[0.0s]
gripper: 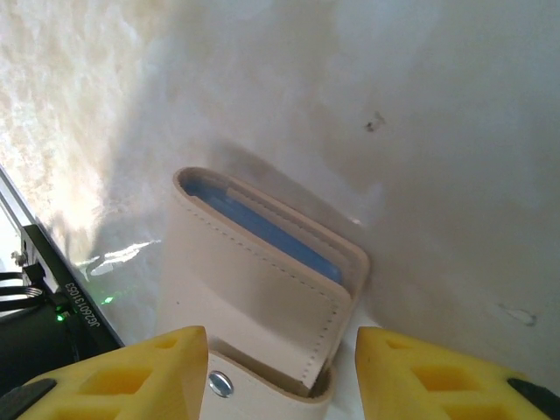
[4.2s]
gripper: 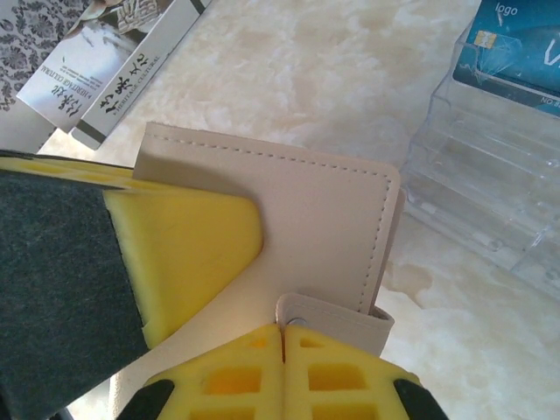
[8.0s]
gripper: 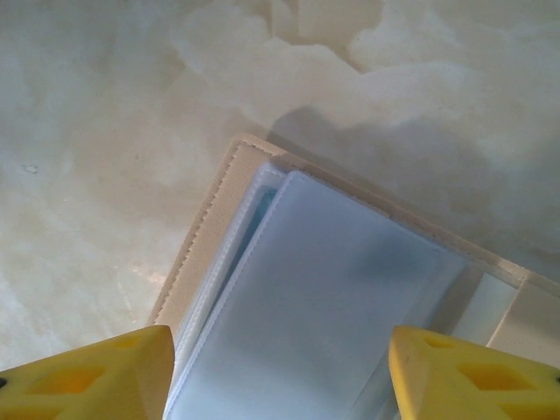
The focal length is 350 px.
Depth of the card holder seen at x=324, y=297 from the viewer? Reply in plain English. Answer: I'd estimate 4.3 inches.
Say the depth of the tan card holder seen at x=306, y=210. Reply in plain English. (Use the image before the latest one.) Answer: Roughly 3.9 inches from the viewpoint.
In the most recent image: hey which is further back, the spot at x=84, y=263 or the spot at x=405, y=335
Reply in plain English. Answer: The spot at x=84, y=263, it's more distant.
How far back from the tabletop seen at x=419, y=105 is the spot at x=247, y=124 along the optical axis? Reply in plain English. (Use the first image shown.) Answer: The spot at x=247, y=124 sits 1.4 inches further back.
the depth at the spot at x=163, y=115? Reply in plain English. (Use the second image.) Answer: Maybe 16.9 inches.
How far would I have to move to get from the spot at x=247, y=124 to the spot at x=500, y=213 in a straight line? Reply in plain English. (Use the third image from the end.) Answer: They're about 3.1 inches apart.
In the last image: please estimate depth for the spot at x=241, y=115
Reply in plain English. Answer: The spot at x=241, y=115 sits about 4.9 inches away.
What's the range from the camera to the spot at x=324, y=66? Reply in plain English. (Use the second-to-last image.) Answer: 14.4 inches.
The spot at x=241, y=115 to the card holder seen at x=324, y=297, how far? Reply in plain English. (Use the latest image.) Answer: Approximately 2.7 inches.
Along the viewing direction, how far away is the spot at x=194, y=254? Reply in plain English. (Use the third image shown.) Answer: About 5.0 inches from the camera.
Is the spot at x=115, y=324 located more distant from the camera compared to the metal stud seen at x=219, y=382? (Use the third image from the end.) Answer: yes
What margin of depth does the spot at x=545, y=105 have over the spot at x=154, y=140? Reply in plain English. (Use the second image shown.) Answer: 4.1 inches.
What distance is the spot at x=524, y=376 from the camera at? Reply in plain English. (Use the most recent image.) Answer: Roughly 2.6 inches from the viewpoint.
